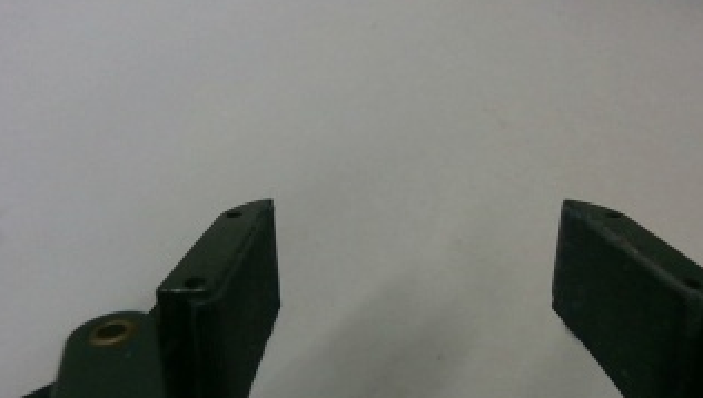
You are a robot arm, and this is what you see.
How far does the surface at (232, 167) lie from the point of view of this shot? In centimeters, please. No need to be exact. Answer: approximately 17 centimeters
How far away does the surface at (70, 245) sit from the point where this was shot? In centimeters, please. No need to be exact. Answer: approximately 15 centimeters
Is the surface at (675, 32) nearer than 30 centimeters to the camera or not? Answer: yes
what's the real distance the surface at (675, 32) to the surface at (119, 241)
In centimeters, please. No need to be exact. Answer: approximately 24 centimeters
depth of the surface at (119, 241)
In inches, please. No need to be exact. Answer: approximately 6 inches
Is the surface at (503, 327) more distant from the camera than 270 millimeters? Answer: no
